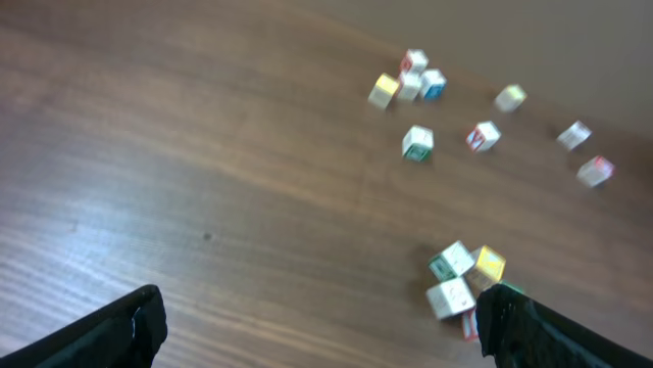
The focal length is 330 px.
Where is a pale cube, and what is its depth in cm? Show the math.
Location: (450, 296)
Endpoints: (432, 306), (468, 290)
Apparent span = sqrt((468 - 432)**2 + (306 - 290)**2) = 39 px
Real span ~ 4.0 cm
Depth = focal length * real span / apparent span = 330 * 4.0 / 39 = 33.8 cm
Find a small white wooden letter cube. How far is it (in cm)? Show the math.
Location: (484, 136)
Endpoints: (471, 148), (494, 125)
Apparent span = sqrt((494 - 471)**2 + (148 - 125)**2) = 33 px
Real span ~ 4.7 cm
Depth = focal length * real span / apparent span = 330 * 4.7 / 33 = 47.0 cm
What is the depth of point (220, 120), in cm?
40.5
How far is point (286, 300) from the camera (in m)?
0.31
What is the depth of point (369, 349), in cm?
30.9
